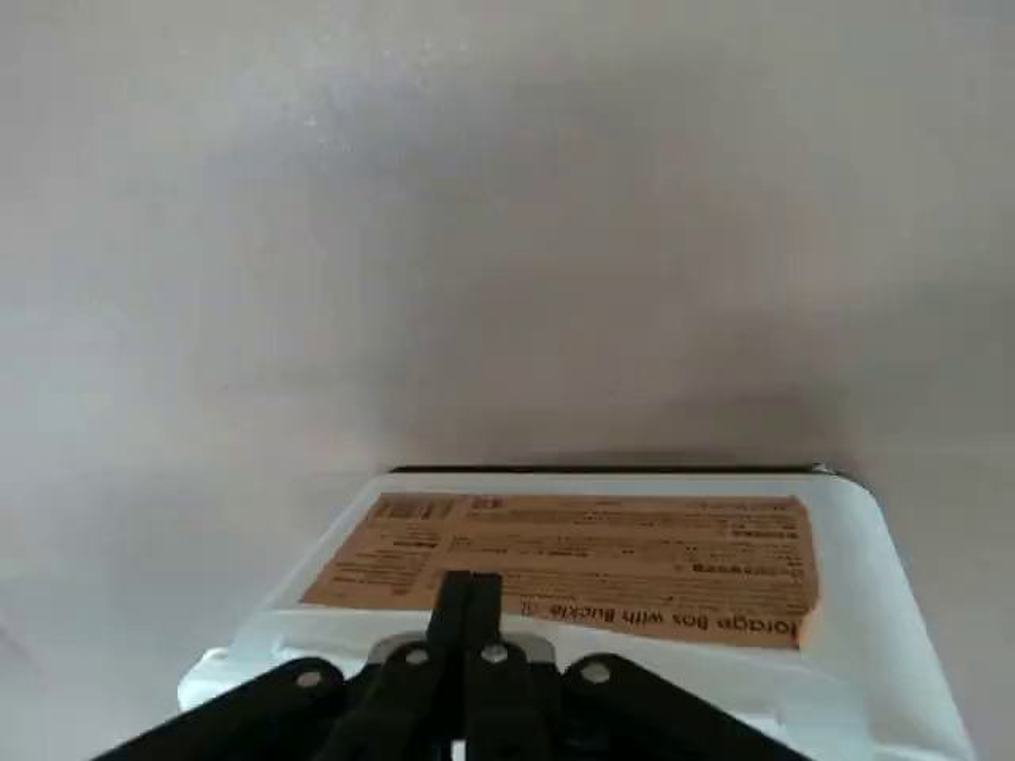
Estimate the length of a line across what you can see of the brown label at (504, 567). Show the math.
Actual size: about 15.1 cm
Opposite edges: (328, 564), (816, 573)
Size in pixels = sqrt((816 - 328)^2 + (573 - 564)^2) = 488 px
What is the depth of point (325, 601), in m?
0.188
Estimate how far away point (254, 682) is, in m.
0.102
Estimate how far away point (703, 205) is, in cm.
17.9
